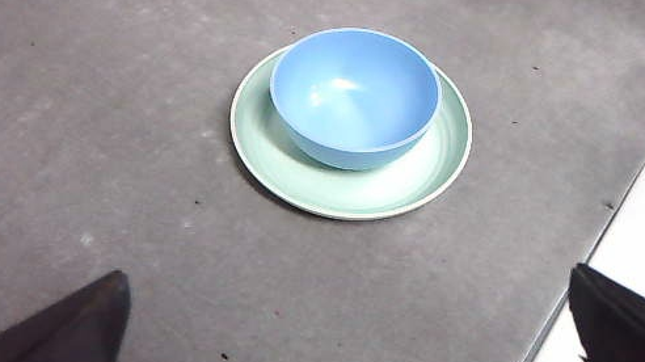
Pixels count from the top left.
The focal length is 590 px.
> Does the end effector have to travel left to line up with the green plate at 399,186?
no
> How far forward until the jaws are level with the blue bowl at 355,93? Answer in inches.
16.0 in
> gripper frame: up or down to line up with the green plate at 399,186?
down
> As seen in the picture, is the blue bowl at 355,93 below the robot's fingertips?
no
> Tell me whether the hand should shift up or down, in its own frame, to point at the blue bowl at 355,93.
down
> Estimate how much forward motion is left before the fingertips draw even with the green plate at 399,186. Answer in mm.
327 mm
